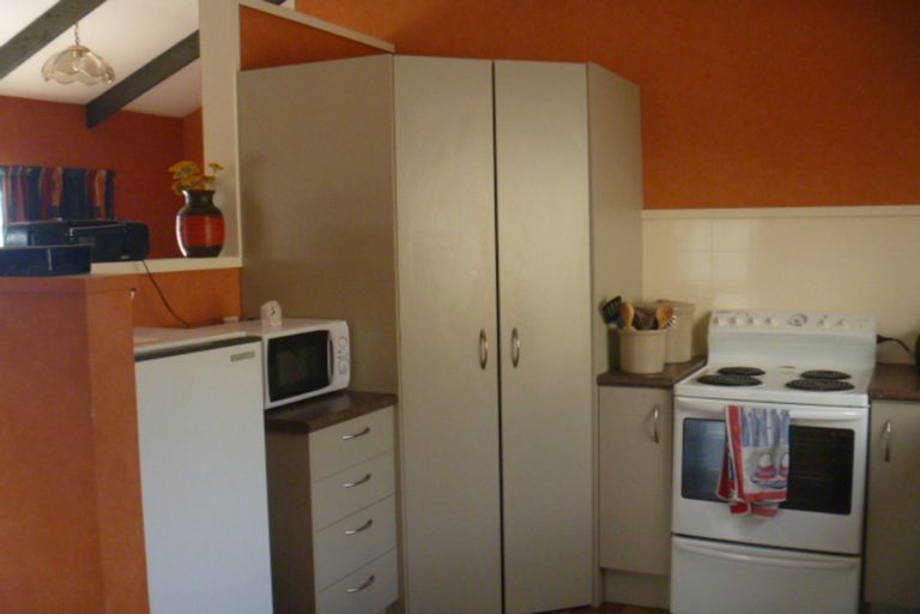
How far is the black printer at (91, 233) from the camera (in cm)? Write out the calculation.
Endpoints: (5, 241), (149, 241)
True size ≈ 45.0 cm
Size in the image = 149 - 5 = 144 px
Focal length ≈ 900 px
Depth = focal length · true size / size in the image = 900 · 45.0 / 144 = 281.2 cm
